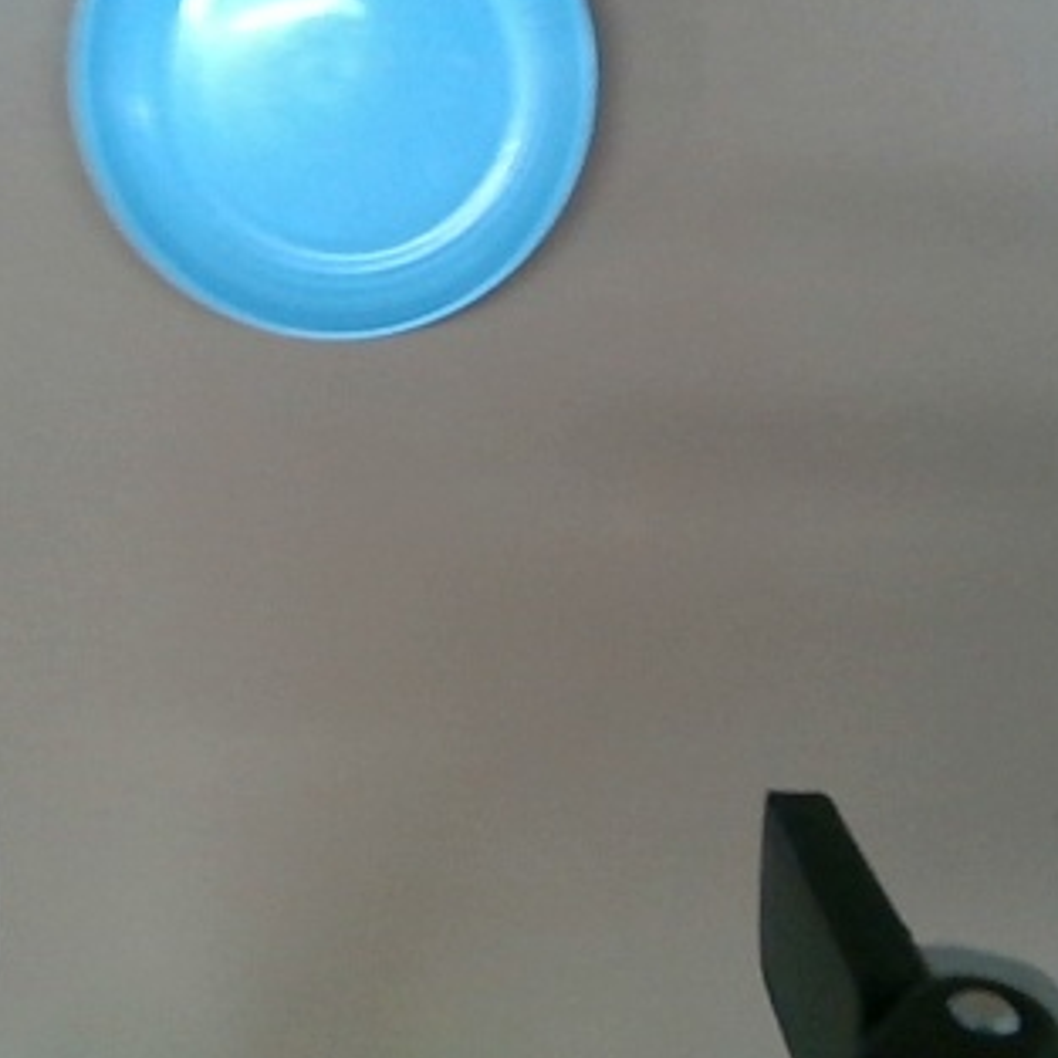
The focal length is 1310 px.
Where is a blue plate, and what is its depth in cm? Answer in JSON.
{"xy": [336, 76], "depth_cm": 52.0}
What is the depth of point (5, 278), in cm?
54.9
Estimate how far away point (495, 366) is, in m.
0.552
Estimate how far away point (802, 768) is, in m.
0.592
